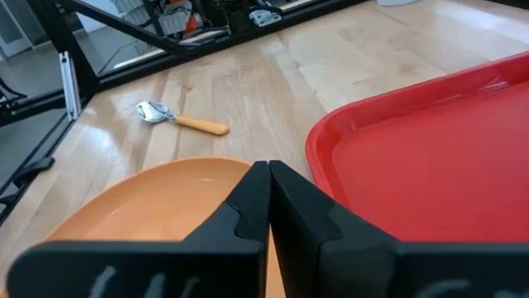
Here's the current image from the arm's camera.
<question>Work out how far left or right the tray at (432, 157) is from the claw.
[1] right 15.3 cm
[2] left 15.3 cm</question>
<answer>[1] right 15.3 cm</answer>
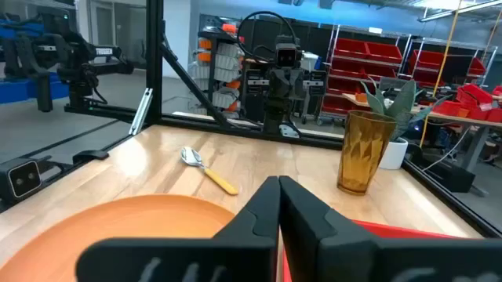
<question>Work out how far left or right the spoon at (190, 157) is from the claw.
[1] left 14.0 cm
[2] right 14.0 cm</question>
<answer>[1] left 14.0 cm</answer>
